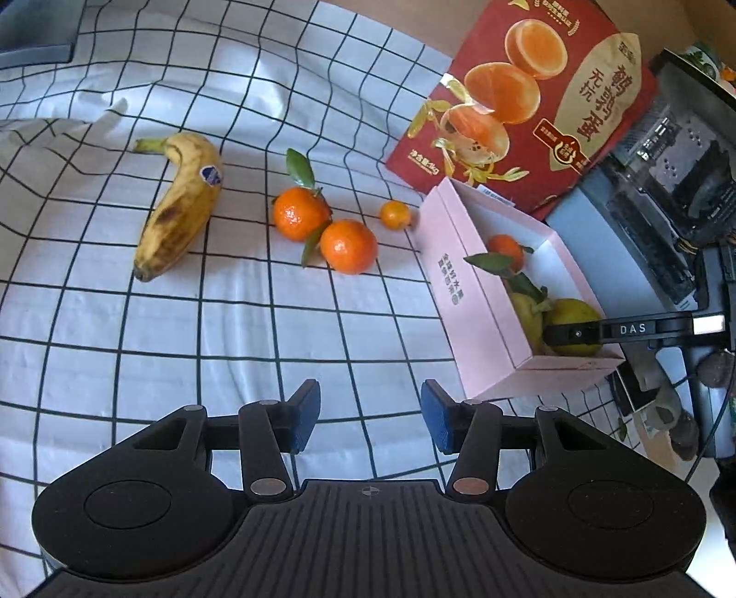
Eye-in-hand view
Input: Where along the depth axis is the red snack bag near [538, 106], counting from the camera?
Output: 31.2 centimetres
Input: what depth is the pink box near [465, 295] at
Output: 26.6 centimetres
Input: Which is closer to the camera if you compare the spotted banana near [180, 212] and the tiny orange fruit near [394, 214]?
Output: the spotted banana
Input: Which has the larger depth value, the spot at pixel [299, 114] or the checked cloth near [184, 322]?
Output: the spot at pixel [299, 114]
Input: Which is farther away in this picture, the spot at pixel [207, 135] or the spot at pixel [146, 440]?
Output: the spot at pixel [207, 135]
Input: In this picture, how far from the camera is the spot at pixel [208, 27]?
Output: 23.1 centimetres
